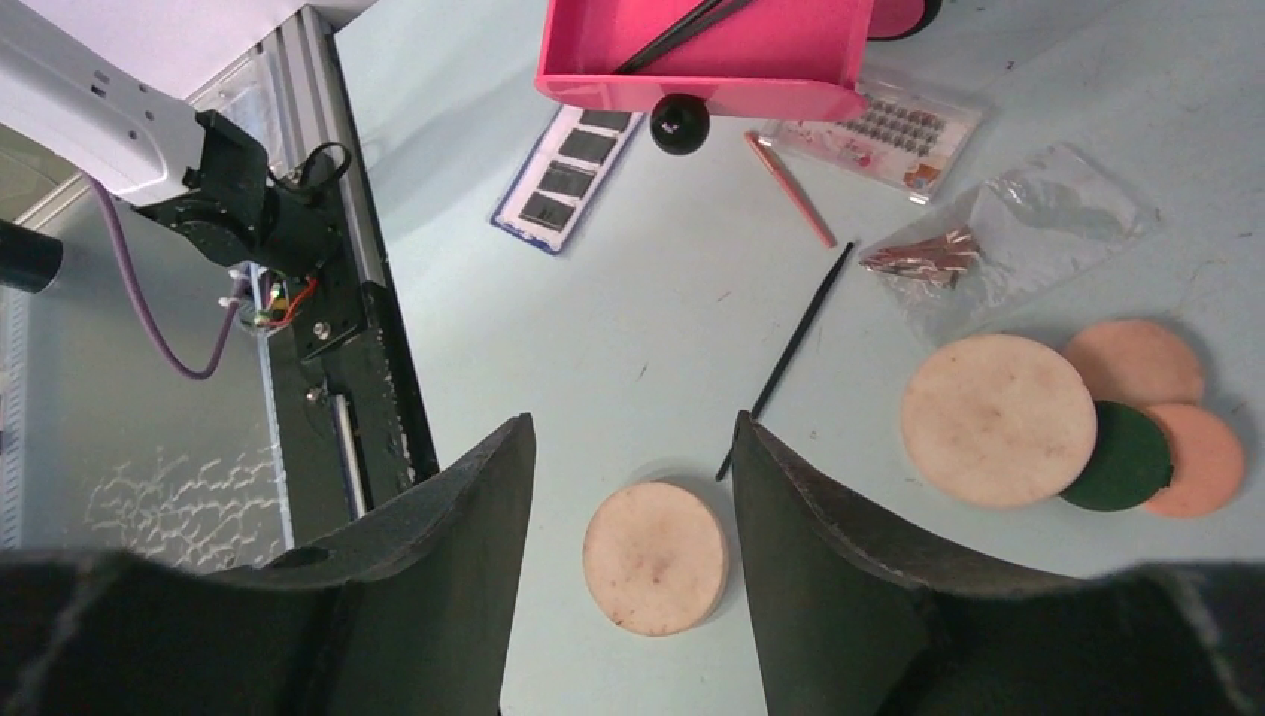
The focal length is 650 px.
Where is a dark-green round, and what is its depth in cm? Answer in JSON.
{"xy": [1127, 473], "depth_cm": 29.4}
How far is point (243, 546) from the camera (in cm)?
51.3
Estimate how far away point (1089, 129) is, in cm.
35.6
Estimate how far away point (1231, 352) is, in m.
0.31
